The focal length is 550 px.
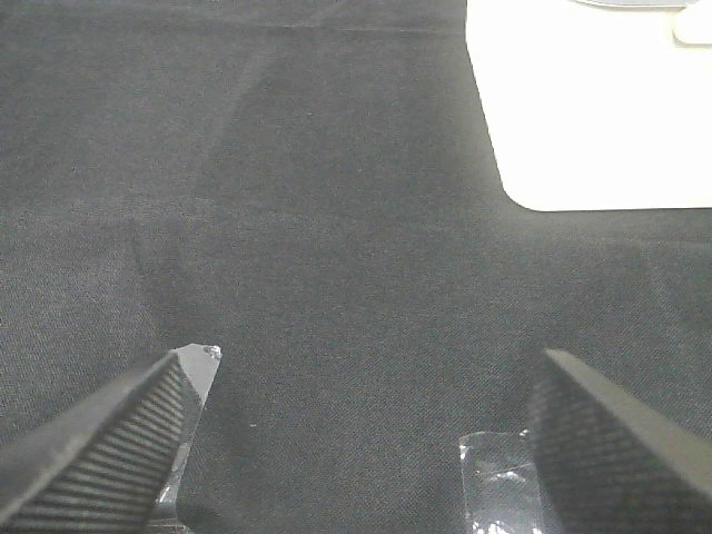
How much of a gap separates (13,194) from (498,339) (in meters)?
0.444

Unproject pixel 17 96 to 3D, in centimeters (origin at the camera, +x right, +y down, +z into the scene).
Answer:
(-36.8, -16.5, 61.0)

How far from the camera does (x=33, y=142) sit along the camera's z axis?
55.8cm

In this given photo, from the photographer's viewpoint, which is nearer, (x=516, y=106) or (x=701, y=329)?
(x=701, y=329)

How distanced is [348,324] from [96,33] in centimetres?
52.5

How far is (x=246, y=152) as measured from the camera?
0.539m

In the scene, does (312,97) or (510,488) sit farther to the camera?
(312,97)

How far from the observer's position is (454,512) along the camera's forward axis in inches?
12.96

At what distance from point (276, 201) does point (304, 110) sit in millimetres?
132

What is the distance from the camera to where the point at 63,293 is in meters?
0.439

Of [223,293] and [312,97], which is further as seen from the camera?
[312,97]

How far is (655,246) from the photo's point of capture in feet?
1.472

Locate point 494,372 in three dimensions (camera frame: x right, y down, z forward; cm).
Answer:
(9.5, 8.6, 38.5)

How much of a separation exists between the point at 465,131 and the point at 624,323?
0.237m

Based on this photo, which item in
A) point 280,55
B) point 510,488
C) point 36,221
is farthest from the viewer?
point 280,55

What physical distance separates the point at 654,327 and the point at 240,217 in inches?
13.22

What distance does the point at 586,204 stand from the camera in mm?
475

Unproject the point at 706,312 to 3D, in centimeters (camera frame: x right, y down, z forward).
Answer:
(25.4, 4.7, 40.8)

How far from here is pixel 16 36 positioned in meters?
0.692

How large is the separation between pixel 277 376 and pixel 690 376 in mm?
279

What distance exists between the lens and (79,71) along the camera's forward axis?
0.637m

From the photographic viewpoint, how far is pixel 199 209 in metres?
0.493

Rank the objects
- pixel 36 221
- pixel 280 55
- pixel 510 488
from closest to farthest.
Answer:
pixel 510 488 → pixel 36 221 → pixel 280 55
